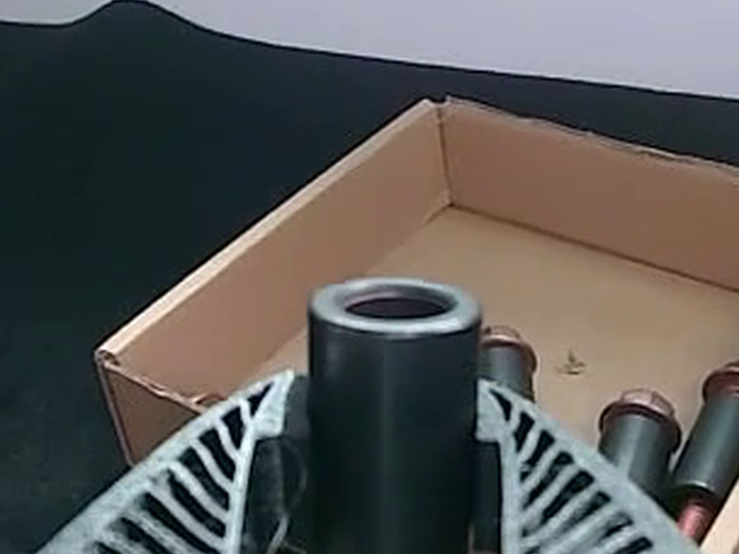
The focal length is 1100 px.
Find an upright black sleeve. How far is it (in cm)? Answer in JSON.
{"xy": [392, 455], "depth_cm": 11.9}
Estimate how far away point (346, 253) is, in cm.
34.9
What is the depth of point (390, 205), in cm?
36.2
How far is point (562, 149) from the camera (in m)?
0.353
